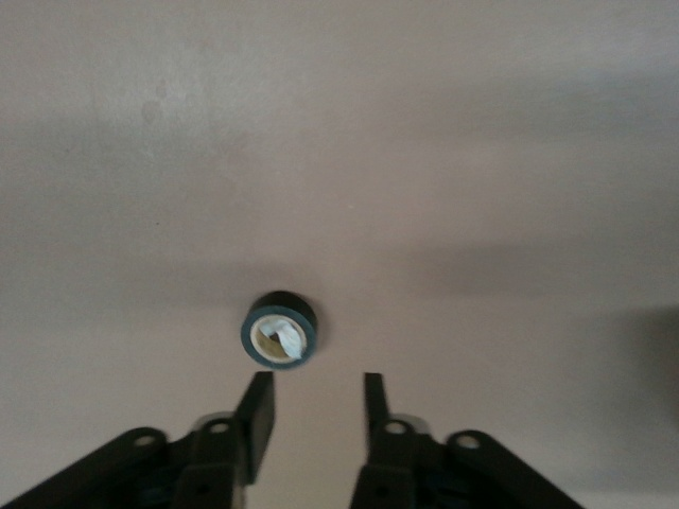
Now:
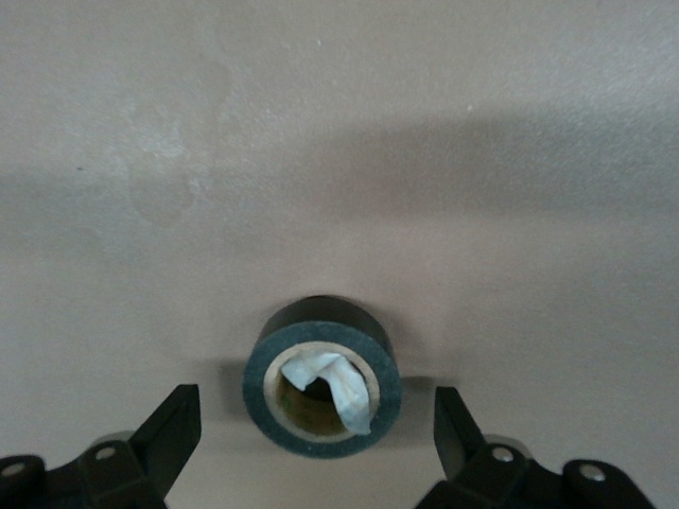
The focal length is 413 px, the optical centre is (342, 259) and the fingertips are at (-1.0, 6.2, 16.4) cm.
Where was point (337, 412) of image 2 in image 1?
[283, 348]
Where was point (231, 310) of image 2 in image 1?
[235, 296]
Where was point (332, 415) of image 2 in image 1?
[283, 351]
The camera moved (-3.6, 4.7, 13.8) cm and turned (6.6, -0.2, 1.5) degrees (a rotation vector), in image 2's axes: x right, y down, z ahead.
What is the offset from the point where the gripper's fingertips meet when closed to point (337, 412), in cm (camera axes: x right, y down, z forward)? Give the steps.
In image 1: (283, 348)
Lens distortion: small
Without the rotation = (283, 348) rotated by (-6.6, 0.2, -1.5) degrees = (286, 401)
Parallax in x = 286 − 337 = -51 px
Pixels from centre = 286 − 342 = -56 px
Depth = (focal length × move right − pixels from centre × move ahead) / parallax = (413 × (-3.6) − (-56) × 13.8) / (-51) = (-1486.8 − (-772.8)) / (-51) = -714 / (-51) = 14.0 cm
Right of the camera = (x − centre x) × depth / focal length = (337 − 342) × 14.0 / 413 = -0.2 cm
Down from the camera = (y − centre y) × depth / focal length = (412 − 259) × 14.0 / 413 = 5.2 cm
Offset = (right, down, depth) − fingertips = (-0.2, 5.2, 14.0) − (-1.0, 6.2, 16.4) = (0.8, -1.0, -2.4) cm
Is that point where the fingertips would close? maybe
